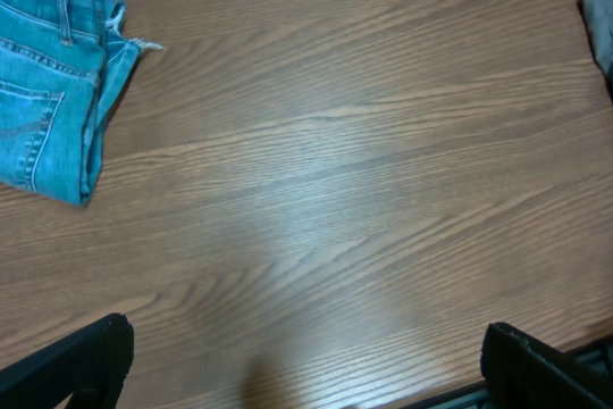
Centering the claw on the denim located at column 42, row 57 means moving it 27.6 cm to the left and 4.3 cm up.
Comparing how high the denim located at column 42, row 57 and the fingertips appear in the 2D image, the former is higher.
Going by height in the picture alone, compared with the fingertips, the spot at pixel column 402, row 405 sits lower.
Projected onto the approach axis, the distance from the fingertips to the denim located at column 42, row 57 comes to 33.4 cm.
